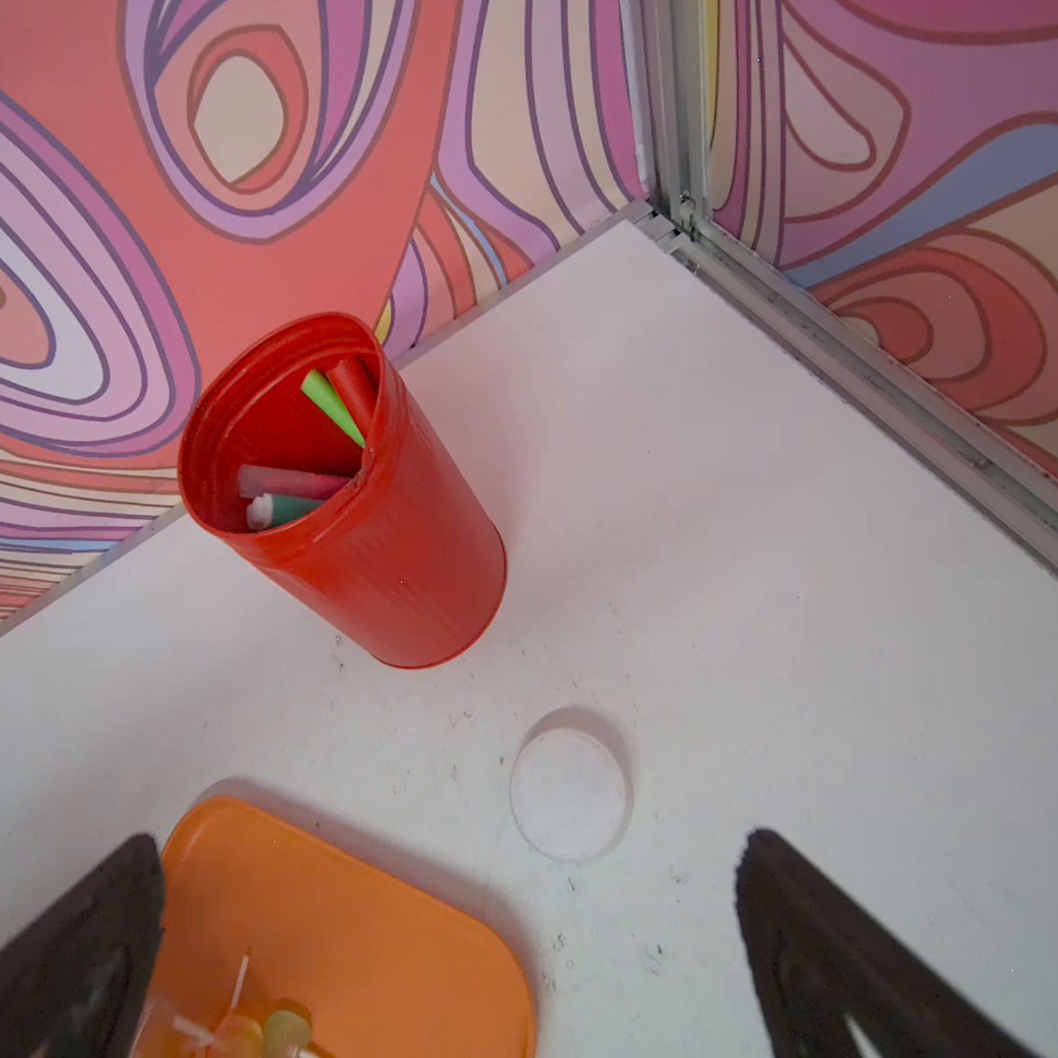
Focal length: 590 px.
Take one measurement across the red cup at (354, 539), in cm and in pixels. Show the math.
Physical size ≈ 17.9 cm
Endpoints: (239, 357), (434, 664)
Size in pixels = √((434 − 239)² + (664 − 357)²) = 364 px
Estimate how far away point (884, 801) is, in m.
0.240
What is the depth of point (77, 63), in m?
0.323
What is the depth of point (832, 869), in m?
0.236
